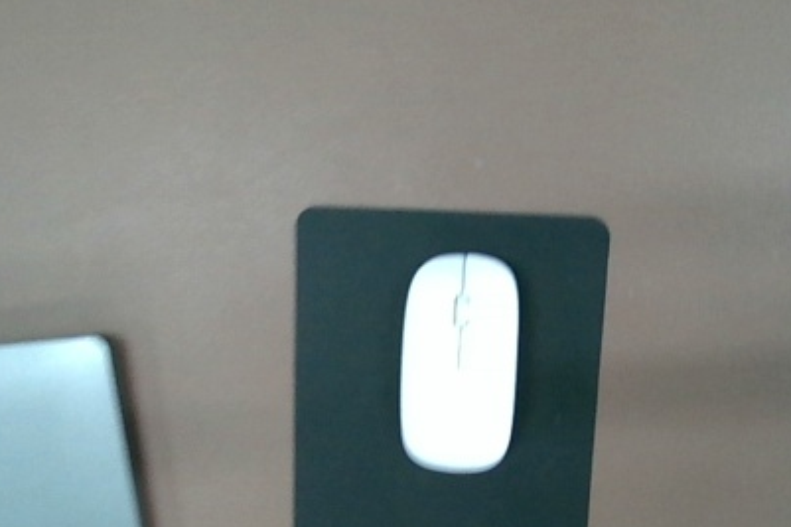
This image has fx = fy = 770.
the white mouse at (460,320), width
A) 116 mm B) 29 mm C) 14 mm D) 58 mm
D)
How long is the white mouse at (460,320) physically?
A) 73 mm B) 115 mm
B)
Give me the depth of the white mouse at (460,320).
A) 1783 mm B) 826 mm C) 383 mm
C)
